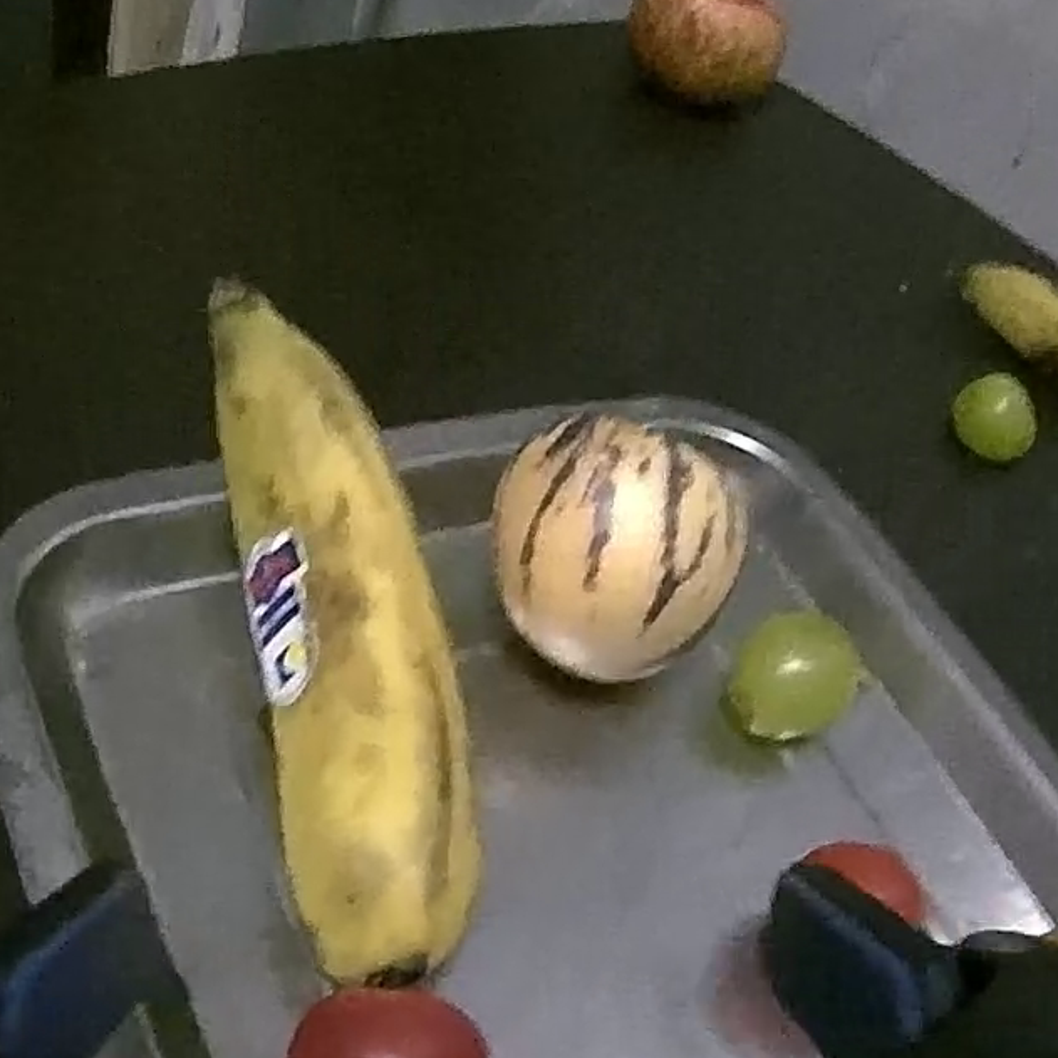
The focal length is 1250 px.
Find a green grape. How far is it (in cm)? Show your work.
Position in the image: (793, 678)
Endpoints: (737, 732), (842, 626)
Apparent size = sqrt((842 - 737)^2 + (732 - 626)^2) = 149 px
Real size: about 3.2 cm
Depth = focal length * real size / apparent size = 1250 * 3.2 / 149 = 26.8 cm
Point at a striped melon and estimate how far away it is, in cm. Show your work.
Position in the image: (617, 544)
Endpoints: (545, 663), (669, 435)
Apparent size = sqrt((669 - 545)^2 + (663 - 435)^2) = 260 px
Real size: about 5.0 cm
Depth = focal length * real size / apparent size = 1250 * 5.0 / 260 = 24.0 cm
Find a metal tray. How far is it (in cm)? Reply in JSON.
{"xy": [64, 594], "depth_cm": 24.2}
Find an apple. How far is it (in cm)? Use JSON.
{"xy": [705, 36], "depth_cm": 46.3}
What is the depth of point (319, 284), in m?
0.346
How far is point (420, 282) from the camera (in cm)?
35.6
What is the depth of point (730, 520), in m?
0.237
